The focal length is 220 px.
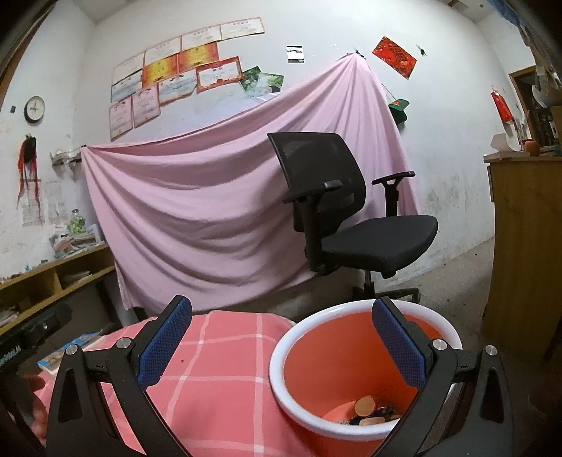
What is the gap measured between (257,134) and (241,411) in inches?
43.49

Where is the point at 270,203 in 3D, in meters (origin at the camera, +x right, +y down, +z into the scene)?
(-0.037, -0.150, 1.039)

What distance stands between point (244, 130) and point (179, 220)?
1.852 feet

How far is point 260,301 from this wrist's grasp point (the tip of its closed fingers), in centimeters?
110.9

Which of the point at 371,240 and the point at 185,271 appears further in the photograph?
the point at 185,271

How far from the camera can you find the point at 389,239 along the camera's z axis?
617 mm

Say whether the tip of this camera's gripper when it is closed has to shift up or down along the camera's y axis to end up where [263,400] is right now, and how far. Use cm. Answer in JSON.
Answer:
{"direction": "down", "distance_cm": 15.4}

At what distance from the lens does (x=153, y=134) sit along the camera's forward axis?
3.324 ft

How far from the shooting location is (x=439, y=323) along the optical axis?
24.4 centimetres

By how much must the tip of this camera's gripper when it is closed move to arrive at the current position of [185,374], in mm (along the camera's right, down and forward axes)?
(-132, 159, 107)

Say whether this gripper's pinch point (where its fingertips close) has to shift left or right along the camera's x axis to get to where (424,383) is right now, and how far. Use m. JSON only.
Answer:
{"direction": "right", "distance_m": 0.050}

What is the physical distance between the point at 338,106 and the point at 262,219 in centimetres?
76.0

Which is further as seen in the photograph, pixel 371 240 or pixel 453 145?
pixel 453 145

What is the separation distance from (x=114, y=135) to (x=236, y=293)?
1274 millimetres

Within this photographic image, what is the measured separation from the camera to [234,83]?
39.46 inches

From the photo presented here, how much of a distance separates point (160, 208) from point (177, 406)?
101.5 cm

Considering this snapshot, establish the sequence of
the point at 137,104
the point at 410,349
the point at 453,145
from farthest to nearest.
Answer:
the point at 453,145
the point at 137,104
the point at 410,349

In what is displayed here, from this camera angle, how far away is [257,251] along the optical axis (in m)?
1.086

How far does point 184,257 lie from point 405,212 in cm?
122.8

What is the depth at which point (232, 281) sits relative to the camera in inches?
42.36

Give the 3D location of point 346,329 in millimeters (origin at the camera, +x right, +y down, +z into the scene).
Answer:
(126, 175, 359)

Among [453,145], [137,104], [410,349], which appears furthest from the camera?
[453,145]

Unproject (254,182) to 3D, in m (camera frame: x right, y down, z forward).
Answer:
(-0.118, -0.257, 1.048)

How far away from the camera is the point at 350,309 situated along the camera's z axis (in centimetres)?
36.8

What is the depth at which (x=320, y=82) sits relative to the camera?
1.003 metres

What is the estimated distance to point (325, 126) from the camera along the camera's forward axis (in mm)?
1030

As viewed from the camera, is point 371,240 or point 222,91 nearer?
point 371,240
